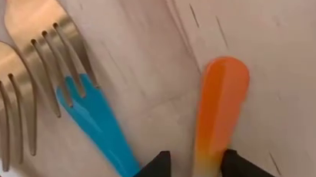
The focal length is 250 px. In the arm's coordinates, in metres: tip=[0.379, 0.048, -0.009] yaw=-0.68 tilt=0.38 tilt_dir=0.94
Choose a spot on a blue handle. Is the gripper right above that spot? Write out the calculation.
Blue handle: at (97, 124)
Going straight down, the gripper lands at: (200, 160)
Gap right in the picture ≈ -0.045 m
Gap up in the picture ≈ 0.015 m
Picture right, in the arm's axes = (cos(yaw), sin(yaw)) = (cos(-0.68), sin(-0.68)) = (0.778, -0.629)
Picture up, in the arm's axes = (-sin(yaw), cos(yaw)) = (0.629, 0.778)
Move = gap right × picture right + gap up × picture up = -0.045 × (0.778, -0.629) + 0.015 × (0.629, 0.778) = (-0.026, 0.040) m
Target = tip + move = (0.379, 0.048) + (-0.026, 0.040) = (0.353, 0.088) m
Length of the move = √((-0.026)² + 0.040²) = 0.048 m
Lined up (within 0.02 m)? 0.048 ≥ 0.02, so no
